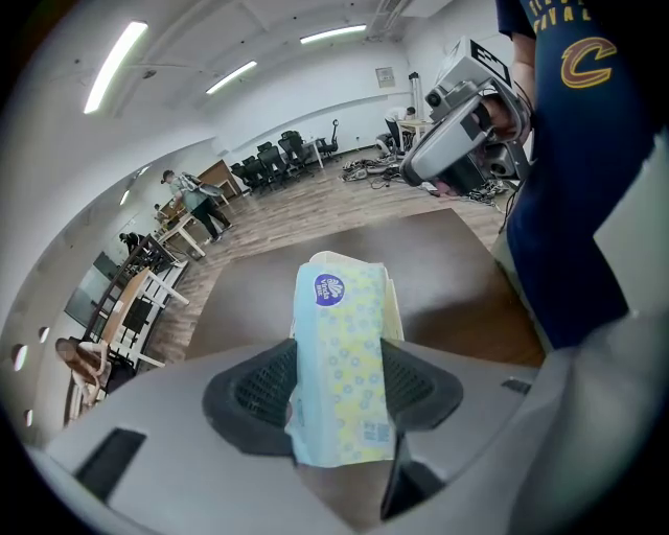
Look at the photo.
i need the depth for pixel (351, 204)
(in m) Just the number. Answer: 2.01
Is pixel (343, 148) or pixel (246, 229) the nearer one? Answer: pixel (246, 229)
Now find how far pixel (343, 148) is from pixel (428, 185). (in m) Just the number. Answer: 3.41
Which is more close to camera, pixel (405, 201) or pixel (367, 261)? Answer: pixel (367, 261)
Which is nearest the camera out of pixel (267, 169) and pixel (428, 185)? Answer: pixel (428, 185)
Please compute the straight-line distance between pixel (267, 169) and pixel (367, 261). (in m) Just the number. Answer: 3.89
